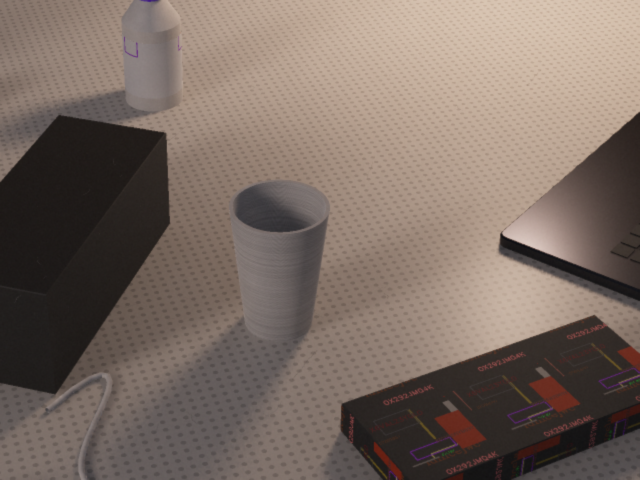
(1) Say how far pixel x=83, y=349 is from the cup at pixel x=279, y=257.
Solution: Approx. 18 cm
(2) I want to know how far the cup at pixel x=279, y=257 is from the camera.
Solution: Approx. 121 cm
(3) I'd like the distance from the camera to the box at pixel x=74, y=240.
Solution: Approx. 121 cm
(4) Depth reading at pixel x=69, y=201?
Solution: Approx. 126 cm
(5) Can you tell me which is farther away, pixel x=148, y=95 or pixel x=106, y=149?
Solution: Pixel x=148, y=95
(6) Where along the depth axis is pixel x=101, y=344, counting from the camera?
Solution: Approx. 126 cm
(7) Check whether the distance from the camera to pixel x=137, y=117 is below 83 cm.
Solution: No
